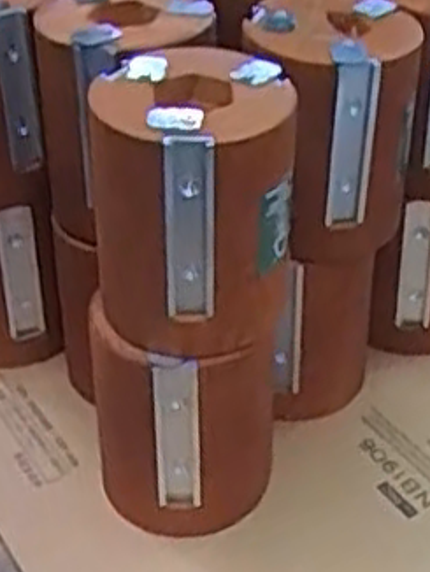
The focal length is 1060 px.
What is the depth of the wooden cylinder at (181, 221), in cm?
42.9
